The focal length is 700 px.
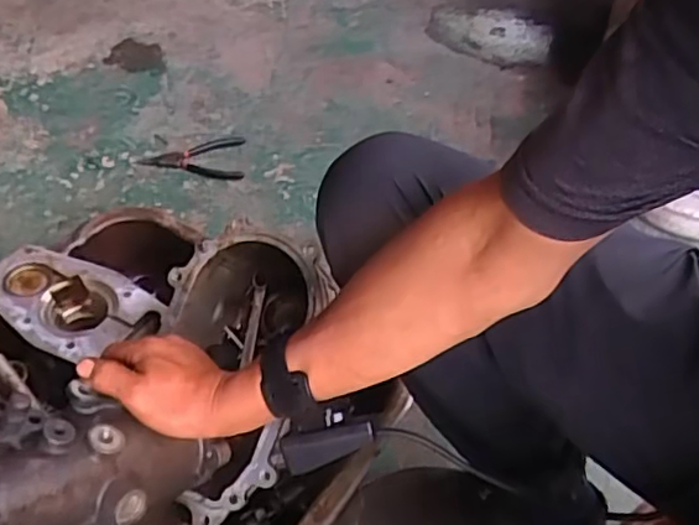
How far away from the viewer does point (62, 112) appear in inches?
44.19

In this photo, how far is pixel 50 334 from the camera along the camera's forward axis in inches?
27.45

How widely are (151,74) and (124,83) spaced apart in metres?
0.052

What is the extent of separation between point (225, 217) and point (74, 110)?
0.339 metres

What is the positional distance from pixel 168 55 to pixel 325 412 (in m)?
0.967

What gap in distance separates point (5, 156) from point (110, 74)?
262 mm

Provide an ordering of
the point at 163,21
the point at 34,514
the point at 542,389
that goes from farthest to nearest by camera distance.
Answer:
the point at 163,21
the point at 542,389
the point at 34,514

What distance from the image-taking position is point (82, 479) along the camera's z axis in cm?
45.0

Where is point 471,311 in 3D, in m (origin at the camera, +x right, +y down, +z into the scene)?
(0.073, 0.029, 0.418)

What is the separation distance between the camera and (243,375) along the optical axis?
498mm

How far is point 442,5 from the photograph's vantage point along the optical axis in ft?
4.952

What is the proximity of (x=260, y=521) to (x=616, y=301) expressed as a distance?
0.404 m

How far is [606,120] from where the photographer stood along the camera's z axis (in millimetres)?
329

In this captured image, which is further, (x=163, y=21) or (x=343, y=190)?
(x=163, y=21)

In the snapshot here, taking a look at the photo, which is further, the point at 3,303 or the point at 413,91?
the point at 413,91

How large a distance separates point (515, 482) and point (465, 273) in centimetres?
29.9

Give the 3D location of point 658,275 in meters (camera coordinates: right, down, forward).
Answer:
(0.210, 0.009, 0.472)

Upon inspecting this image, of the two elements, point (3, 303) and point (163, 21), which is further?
point (163, 21)

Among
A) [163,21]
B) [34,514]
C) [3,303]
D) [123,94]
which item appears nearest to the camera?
[34,514]

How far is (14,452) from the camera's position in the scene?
1.463ft

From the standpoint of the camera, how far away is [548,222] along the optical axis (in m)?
0.366

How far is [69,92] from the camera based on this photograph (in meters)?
1.156

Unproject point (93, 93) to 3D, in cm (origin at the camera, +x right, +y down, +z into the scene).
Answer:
(-42.6, -28.1, 117.0)
